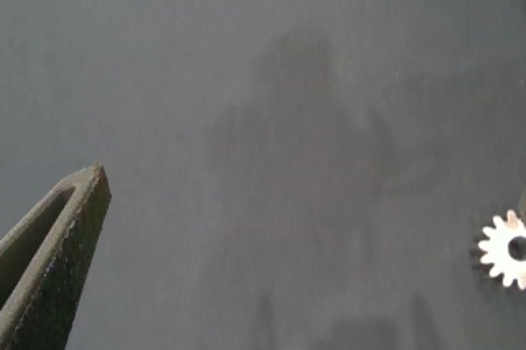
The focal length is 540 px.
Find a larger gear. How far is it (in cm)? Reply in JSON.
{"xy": [510, 255], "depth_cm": 36.2}
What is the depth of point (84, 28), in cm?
44.7
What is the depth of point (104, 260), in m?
0.41
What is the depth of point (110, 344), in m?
0.40
